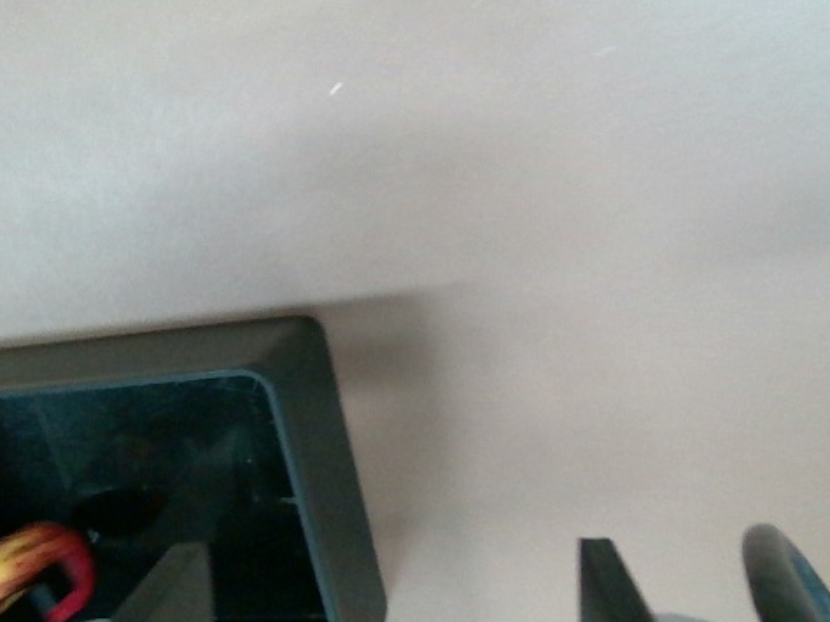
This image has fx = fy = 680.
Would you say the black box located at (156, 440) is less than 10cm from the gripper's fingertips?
nope
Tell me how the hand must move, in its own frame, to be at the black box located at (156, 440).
16.6cm to the left, 5.5cm down and 26.1cm forward
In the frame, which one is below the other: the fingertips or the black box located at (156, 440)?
the fingertips
